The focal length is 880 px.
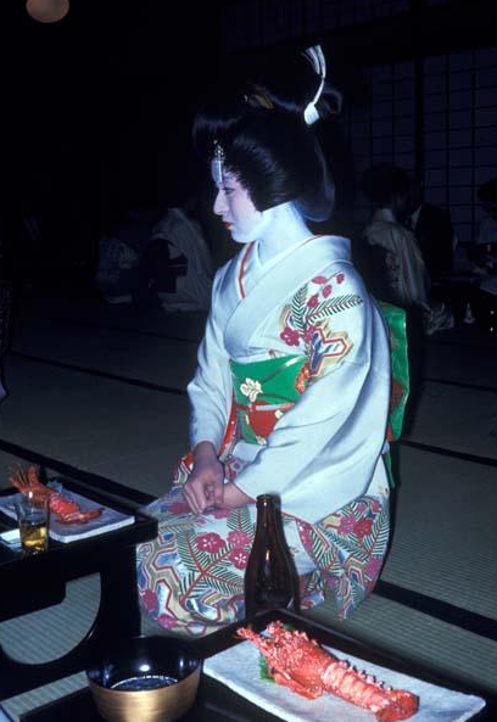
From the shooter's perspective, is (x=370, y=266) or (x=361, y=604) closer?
(x=361, y=604)

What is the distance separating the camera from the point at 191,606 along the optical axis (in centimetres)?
202

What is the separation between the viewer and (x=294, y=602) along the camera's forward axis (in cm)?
173

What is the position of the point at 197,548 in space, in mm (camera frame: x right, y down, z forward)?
(-113, 421, 1983)

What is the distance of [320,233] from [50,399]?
281 centimetres

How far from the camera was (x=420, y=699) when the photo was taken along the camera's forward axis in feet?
3.83

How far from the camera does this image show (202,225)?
9268mm

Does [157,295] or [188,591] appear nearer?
[188,591]

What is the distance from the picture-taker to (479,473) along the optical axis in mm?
3367

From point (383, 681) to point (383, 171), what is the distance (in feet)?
17.8

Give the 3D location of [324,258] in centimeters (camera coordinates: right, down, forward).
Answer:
(18, -24, 204)

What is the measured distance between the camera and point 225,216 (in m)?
2.07

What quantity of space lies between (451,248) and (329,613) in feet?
20.0

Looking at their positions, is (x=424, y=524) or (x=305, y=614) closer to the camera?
(x=305, y=614)

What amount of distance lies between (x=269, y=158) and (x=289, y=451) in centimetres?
64

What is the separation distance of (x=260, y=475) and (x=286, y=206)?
634 mm

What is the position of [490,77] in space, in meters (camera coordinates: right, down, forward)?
(2.06, -2.42, 7.50)

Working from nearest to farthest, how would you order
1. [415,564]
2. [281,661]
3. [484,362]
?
[281,661] < [415,564] < [484,362]

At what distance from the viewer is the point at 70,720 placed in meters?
1.17

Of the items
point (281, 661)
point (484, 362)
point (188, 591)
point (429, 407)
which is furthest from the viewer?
point (484, 362)

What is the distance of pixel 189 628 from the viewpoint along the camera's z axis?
81.1 inches

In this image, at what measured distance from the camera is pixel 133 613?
1936 millimetres

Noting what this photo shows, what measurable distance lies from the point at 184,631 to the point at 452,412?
8.40 feet
